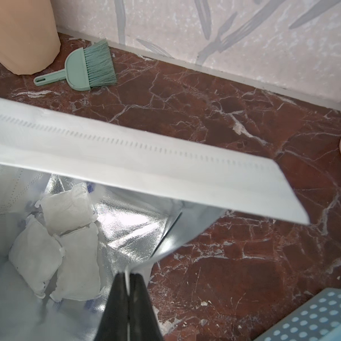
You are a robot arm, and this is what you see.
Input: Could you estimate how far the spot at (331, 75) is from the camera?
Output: Around 43.9 cm.
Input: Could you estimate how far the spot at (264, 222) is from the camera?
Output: Around 36.0 cm.
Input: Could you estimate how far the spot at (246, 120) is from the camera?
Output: Around 42.3 cm.
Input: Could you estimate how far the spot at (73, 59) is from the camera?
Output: Around 42.9 cm.
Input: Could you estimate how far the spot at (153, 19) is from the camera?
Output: Around 42.6 cm.
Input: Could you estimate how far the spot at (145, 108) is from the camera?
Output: Around 41.1 cm.
